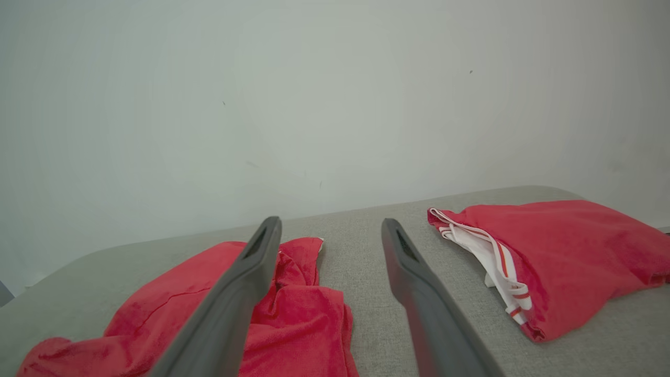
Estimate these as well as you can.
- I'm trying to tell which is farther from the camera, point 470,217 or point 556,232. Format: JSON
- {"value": "point 470,217"}
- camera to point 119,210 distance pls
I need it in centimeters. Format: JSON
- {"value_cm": 80.2}
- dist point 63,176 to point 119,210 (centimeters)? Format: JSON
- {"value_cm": 19.7}
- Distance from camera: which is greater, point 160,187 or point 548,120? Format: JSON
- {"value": "point 160,187"}
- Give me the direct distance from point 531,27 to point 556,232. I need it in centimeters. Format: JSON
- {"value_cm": 49.7}
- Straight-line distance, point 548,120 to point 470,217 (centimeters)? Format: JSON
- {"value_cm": 45.4}
